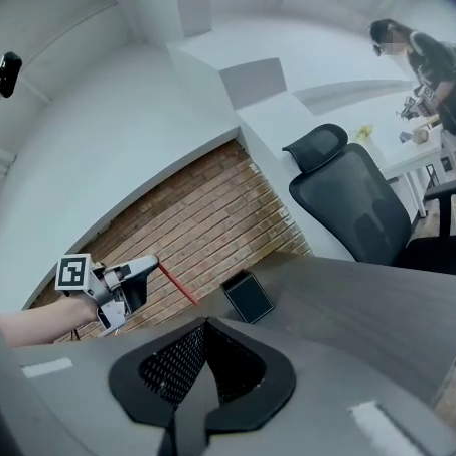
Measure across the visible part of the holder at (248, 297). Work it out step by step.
Real size: about 9.0 cm
Opposite edges: (232, 306), (261, 286)
Size in the image = sqrt((261 - 232)^2 + (306 - 286)^2) = 35 px
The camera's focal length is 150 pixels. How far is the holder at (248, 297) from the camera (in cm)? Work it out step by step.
Depth = focal length * real size / size in the image = 150 * 9.0 / 35 = 38.6 cm
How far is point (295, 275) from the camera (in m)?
0.45
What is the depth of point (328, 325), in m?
0.21
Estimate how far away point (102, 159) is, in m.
0.70
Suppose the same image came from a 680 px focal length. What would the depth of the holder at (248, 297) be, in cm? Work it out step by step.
Depth = focal length * real size / size in the image = 680 * 9.0 / 35 = 174.9 cm
